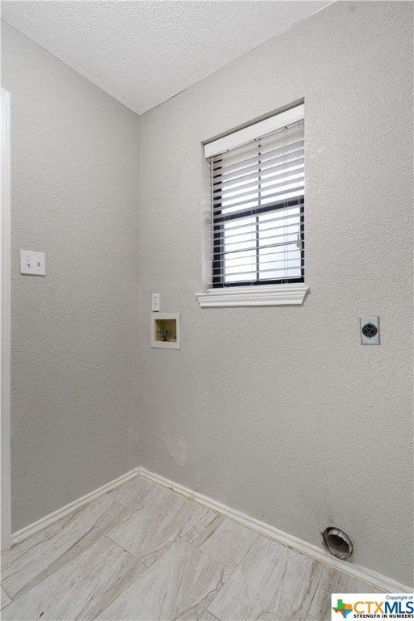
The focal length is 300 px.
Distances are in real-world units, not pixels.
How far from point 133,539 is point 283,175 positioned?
6.32 feet

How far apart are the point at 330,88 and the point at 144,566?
7.26 ft

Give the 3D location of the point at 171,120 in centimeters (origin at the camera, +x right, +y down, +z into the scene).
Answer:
(-22, -118, 189)

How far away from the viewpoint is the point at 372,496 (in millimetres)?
1238

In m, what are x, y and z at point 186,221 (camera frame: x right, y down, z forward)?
(-0.12, -0.53, 1.81)

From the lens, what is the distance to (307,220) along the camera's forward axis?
140cm

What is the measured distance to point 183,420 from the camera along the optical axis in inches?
71.9

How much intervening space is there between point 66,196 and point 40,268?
1.44ft

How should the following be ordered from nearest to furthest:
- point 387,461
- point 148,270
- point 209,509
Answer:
point 387,461, point 209,509, point 148,270

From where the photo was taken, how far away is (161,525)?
1.55 meters

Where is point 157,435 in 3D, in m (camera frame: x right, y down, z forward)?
(-0.32, 0.81, 1.96)

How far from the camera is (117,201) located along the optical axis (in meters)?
1.94

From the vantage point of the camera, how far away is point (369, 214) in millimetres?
1240

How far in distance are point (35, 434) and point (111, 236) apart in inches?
46.4

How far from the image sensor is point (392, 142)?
3.91 feet

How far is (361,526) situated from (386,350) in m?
0.74

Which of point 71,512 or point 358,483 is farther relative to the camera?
point 71,512

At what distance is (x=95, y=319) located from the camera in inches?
71.6

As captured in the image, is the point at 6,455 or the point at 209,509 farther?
the point at 209,509

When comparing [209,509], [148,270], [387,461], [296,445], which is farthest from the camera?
[148,270]

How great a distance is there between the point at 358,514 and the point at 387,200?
4.23ft

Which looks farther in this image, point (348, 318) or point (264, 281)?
point (264, 281)

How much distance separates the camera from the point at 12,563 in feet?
4.30
